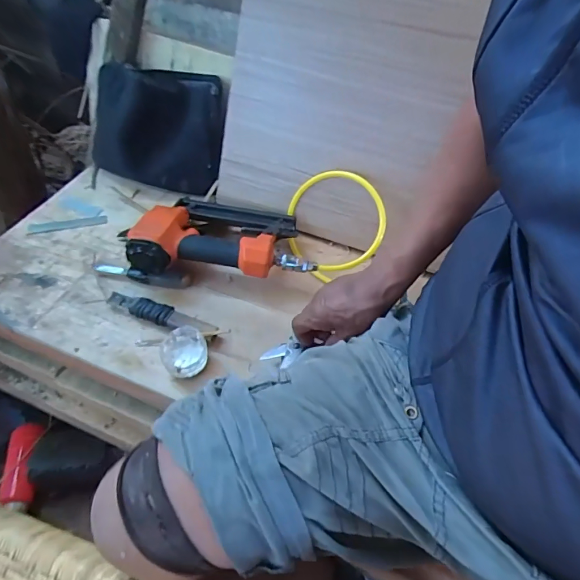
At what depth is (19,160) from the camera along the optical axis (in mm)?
975

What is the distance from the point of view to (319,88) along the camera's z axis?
1.837 ft

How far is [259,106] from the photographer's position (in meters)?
0.602

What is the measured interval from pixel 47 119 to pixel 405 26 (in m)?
1.241

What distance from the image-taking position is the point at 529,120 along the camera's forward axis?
0.163 meters

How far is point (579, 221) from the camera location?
6.01 inches

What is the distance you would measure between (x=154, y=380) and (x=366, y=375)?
0.270 metres

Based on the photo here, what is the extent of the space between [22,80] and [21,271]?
90.6cm

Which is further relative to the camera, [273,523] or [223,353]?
[223,353]

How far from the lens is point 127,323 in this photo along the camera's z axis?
1.749 feet

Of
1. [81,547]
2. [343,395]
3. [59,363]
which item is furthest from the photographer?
[59,363]

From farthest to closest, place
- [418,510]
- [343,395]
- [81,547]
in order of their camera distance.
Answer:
[81,547], [343,395], [418,510]

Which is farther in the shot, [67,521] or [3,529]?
[67,521]

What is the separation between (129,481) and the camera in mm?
316

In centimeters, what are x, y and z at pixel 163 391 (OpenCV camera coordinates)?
(-15.3, 12.3, 48.1)

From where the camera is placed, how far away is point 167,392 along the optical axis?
18.87 inches

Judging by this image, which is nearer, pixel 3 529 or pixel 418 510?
pixel 418 510

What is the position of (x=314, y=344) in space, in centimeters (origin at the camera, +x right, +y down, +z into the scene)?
(3.1, 6.8, 50.2)

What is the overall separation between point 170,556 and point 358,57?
0.589m

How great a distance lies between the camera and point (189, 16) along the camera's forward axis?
70.8cm

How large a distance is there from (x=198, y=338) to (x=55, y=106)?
1.151m

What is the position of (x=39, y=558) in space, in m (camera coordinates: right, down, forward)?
(-0.255, 0.274, 0.406)

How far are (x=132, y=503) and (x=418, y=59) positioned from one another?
0.575m
